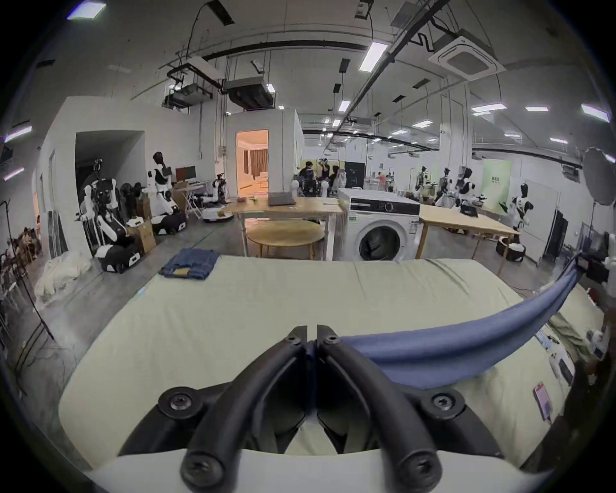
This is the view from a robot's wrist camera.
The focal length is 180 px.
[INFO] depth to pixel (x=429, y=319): 0.5 m.
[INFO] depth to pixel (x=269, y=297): 0.7 m.
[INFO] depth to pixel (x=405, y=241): 1.3 m.
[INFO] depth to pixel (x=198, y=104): 3.8 m.
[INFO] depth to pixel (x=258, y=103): 4.2 m.
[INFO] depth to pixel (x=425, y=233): 1.3 m.
